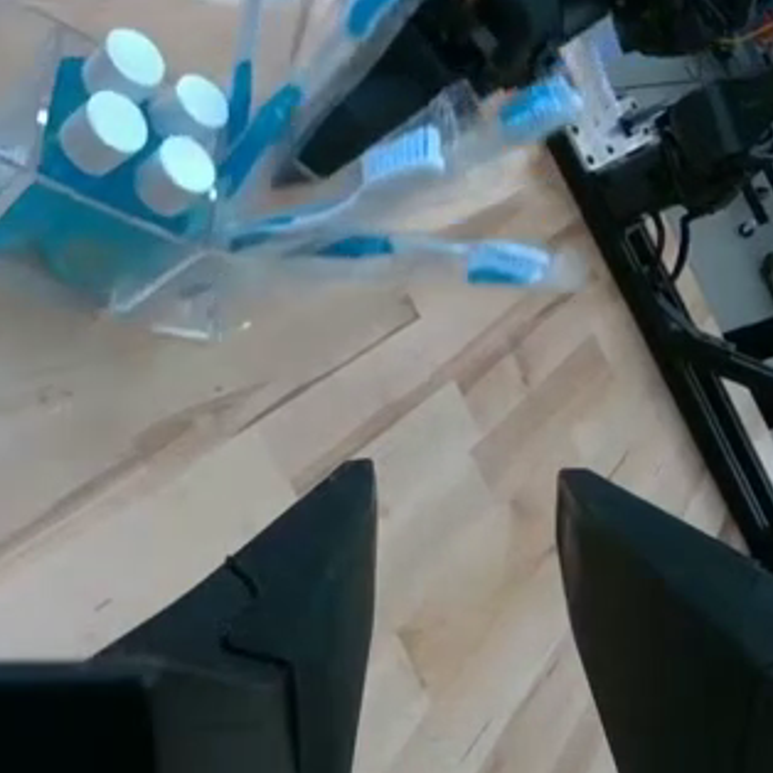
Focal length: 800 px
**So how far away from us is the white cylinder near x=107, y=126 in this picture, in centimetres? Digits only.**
26.5

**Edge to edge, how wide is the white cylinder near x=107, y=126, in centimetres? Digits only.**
2.9

